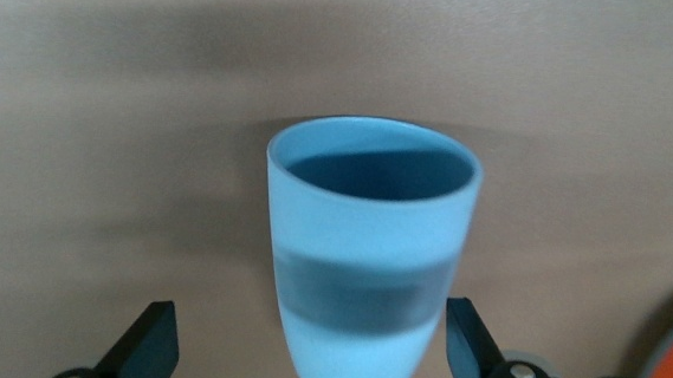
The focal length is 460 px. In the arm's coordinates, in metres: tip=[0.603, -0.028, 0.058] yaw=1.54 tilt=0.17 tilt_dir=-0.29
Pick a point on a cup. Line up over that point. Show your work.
Cup: at (364, 293)
Spot straight below the gripper: (312, 307)
Gap right in the picture ≈ 0.019 m
Gap up in the picture ≈ 0.010 m
Picture right, in the arm's axes = (cos(yaw), sin(yaw)) = (cos(1.54), sin(1.54)) = (0.031, 1.000)
Picture up, in the arm's axes = (-sin(yaw), cos(yaw)) = (-1.000, 0.031)
Move = gap right × picture right + gap up × picture up = 0.019 × (0.031, 1.000) + 0.010 × (-1.000, 0.031) = (-0.009, 0.019) m
Target = tip + move = (0.603, -0.028) + (-0.009, 0.019) = (0.594, -0.009) m
Length of the move = √((-0.009)² + 0.019²) = 0.021 m
Lined up already (within 0.02 m)? 0.021 ≥ 0.02, so no
